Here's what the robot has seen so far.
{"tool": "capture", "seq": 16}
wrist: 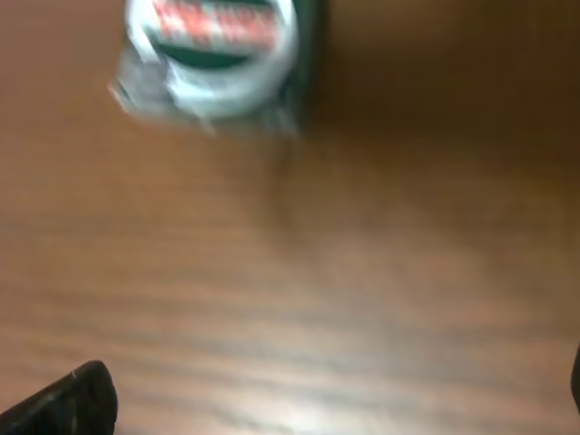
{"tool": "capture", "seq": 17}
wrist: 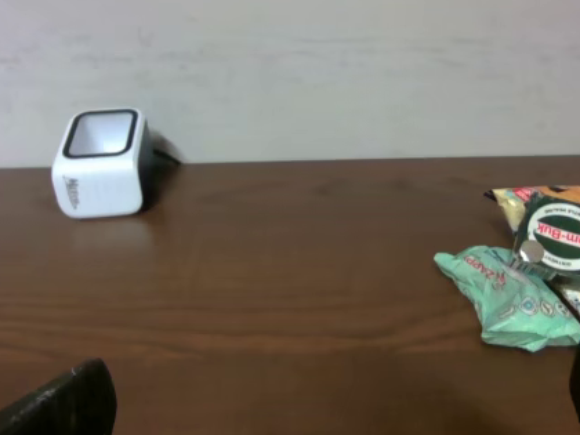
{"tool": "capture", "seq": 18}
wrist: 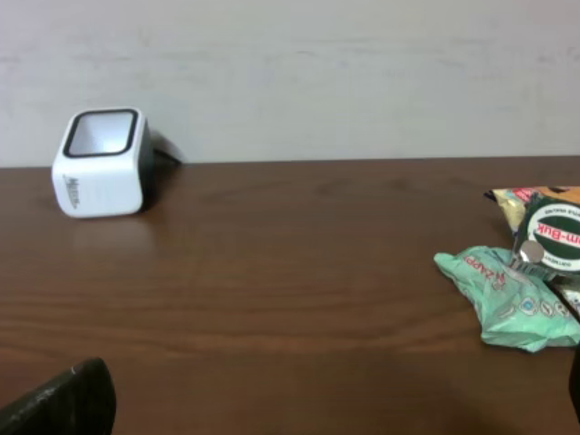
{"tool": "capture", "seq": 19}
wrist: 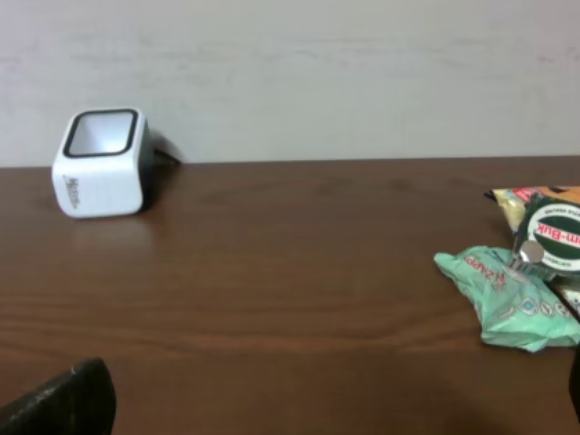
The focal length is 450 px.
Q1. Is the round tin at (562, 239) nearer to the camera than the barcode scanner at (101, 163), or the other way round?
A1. the round tin

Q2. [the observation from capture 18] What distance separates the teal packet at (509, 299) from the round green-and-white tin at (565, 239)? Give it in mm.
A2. approximately 67 millimeters

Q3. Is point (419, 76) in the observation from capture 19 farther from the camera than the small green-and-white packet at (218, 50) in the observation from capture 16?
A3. yep

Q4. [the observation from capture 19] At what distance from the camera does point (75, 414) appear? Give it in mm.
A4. approximately 83 millimeters

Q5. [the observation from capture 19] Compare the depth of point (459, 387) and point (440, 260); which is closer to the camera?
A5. point (459, 387)

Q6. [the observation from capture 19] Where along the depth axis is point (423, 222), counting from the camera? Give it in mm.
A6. approximately 465 millimeters

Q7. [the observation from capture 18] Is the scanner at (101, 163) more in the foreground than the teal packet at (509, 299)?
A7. nope

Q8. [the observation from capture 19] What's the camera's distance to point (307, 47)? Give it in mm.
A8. approximately 545 millimeters

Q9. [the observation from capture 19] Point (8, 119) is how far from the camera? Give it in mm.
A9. approximately 623 millimeters

